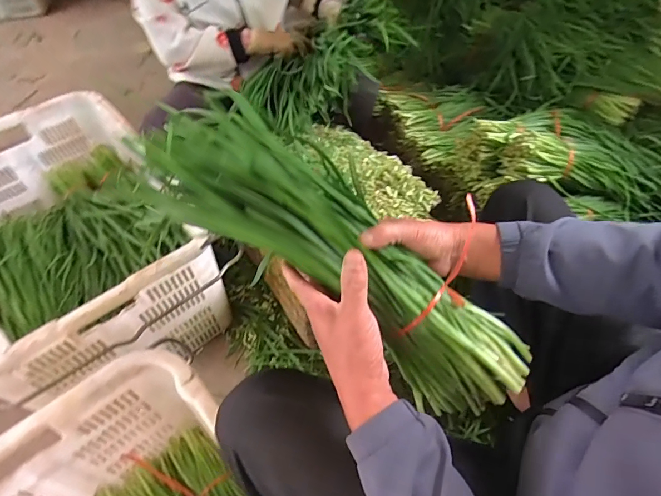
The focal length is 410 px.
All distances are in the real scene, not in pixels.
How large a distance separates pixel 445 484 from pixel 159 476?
568mm

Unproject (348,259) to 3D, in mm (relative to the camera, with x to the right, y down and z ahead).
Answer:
(15, 11, 358)

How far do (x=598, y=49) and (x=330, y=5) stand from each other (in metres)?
0.705

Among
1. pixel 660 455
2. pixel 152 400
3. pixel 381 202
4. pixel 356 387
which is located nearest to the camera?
pixel 660 455

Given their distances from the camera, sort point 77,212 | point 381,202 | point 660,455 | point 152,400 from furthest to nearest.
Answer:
1. point 77,212
2. point 381,202
3. point 152,400
4. point 660,455

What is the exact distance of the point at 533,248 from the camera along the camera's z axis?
1.450ft

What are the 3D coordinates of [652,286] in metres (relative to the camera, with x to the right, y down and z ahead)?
(0.324, 0.038, 0.408)

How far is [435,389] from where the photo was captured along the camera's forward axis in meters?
0.455

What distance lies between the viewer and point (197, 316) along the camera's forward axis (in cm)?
87.0

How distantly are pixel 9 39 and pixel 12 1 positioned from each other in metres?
0.192

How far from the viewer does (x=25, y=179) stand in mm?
1038

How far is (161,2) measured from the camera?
864 millimetres

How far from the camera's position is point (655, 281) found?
1.329 feet

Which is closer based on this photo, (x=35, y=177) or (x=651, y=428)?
(x=651, y=428)

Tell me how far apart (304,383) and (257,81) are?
2.447 feet

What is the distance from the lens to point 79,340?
682mm

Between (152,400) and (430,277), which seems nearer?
(430,277)

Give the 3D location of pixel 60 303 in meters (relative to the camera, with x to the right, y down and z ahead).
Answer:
(-0.592, 0.123, 0.890)

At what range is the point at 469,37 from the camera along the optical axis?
52.14 inches

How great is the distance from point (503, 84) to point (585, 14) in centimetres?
25.1

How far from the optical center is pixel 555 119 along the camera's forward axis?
3.171 feet

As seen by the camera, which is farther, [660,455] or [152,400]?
[152,400]

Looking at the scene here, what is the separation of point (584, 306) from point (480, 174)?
54.8cm
